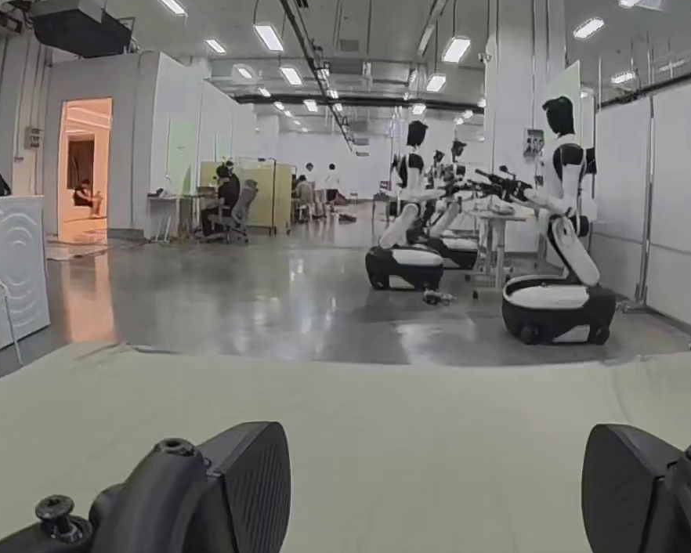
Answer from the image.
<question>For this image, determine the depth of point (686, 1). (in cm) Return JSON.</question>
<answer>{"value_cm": 540}</answer>
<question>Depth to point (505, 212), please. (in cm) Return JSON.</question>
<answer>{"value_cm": 370}</answer>
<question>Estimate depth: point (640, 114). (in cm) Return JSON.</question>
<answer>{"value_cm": 297}</answer>
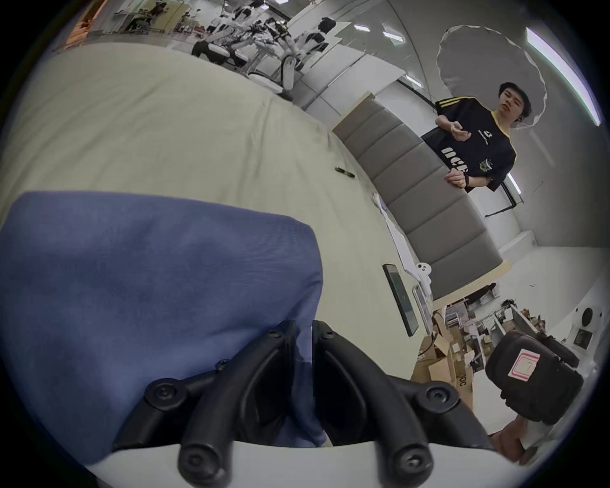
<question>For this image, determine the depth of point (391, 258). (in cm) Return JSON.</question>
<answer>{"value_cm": 43}</answer>
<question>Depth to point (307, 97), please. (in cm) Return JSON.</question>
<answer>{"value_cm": 264}</answer>
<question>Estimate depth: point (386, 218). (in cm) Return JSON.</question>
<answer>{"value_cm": 62}</answer>
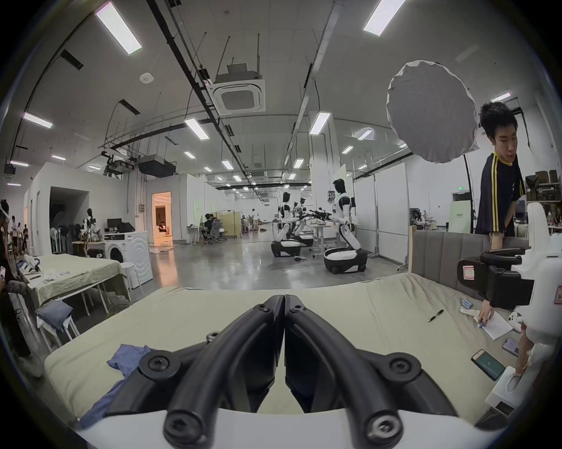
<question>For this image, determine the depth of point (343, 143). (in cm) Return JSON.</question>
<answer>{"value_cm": 769}</answer>
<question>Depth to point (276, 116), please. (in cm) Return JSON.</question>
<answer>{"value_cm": 619}</answer>
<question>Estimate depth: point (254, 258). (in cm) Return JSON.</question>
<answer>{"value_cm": 417}</answer>
